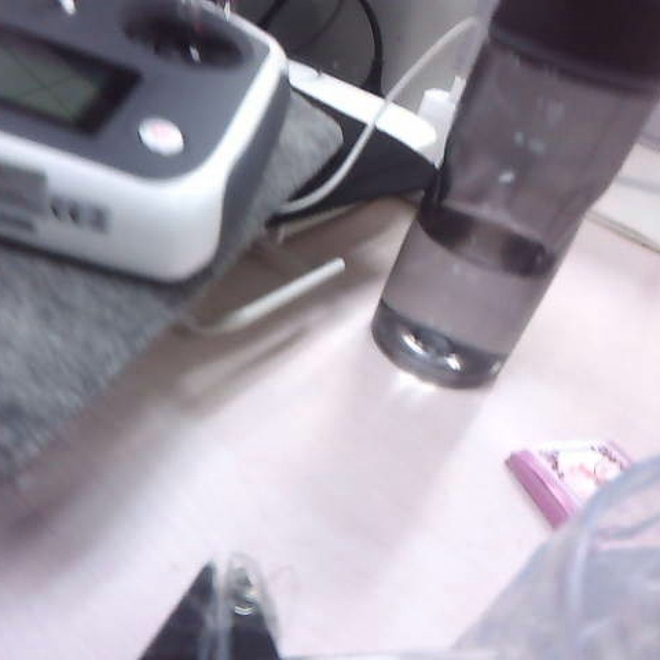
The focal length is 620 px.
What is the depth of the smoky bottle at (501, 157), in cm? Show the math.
Real span ≈ 6.5 cm
Edges: (452, 128), (589, 208)
Span in the image = sqrt((589 - 452)^2 + (208 - 128)^2) = 159 px
Depth = focal length * real span / span in the image = 620 * 6.5 / 159 = 25.3 cm
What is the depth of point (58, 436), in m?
0.158
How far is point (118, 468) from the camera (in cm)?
22.4
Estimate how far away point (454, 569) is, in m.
0.222
